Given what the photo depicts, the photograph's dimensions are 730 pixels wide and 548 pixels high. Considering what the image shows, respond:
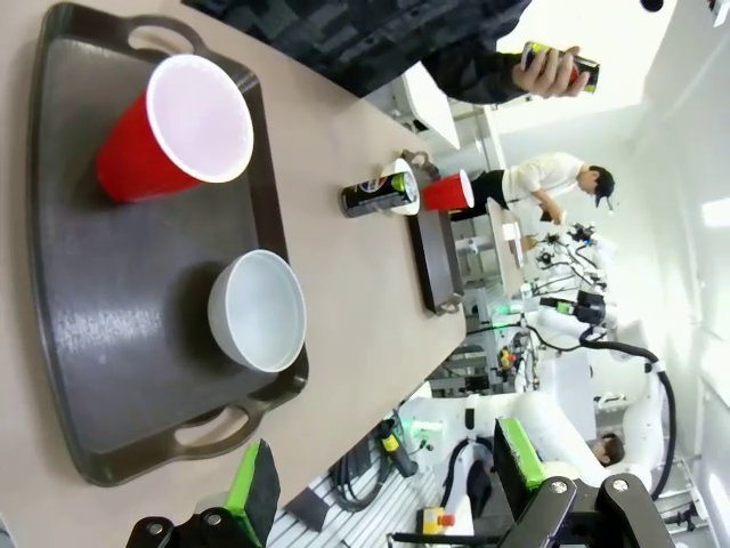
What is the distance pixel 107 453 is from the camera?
0.882 ft

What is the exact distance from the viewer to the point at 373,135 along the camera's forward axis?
2.850ft

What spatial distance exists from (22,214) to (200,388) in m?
0.23

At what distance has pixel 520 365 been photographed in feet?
9.51

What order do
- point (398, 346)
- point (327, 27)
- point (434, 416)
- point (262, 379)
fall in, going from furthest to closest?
1. point (434, 416)
2. point (398, 346)
3. point (327, 27)
4. point (262, 379)

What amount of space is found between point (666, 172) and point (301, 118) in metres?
4.65

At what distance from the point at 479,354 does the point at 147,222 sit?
9.478 ft

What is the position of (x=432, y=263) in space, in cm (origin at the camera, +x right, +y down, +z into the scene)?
(18.8, -4.9, 100.2)

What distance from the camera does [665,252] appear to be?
386.0cm

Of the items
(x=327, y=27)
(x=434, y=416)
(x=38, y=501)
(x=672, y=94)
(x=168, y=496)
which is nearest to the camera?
(x=38, y=501)

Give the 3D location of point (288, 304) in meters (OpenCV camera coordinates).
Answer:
(-0.072, 0.023, 0.435)

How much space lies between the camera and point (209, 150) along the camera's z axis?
11.96 inches

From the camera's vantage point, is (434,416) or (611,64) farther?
(611,64)

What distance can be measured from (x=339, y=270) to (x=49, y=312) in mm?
449

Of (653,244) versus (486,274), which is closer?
(486,274)

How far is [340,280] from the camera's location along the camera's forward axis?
0.64m

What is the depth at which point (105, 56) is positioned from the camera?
29.4cm

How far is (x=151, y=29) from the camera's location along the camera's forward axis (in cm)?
34.4

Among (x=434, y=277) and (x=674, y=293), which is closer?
(x=434, y=277)

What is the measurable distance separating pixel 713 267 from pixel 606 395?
178.6 centimetres

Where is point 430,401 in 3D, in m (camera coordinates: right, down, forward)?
(0.223, 0.353, 1.191)

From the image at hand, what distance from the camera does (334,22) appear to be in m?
0.59

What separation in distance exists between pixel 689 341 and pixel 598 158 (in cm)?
251.3
